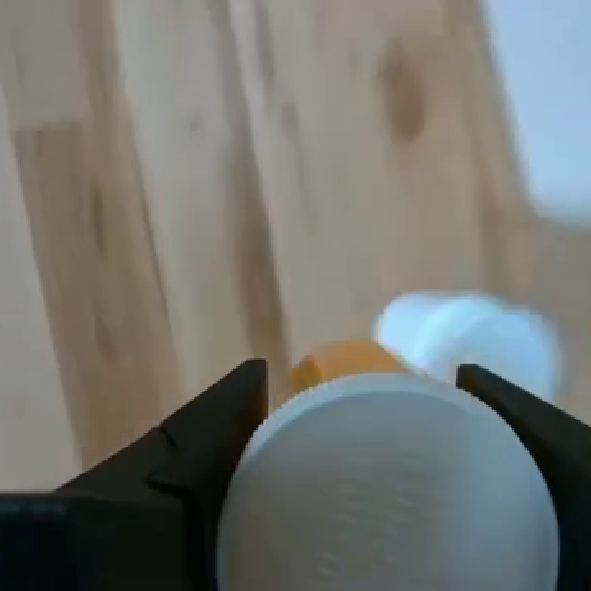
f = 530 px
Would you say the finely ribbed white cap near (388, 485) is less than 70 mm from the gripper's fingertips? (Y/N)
Y

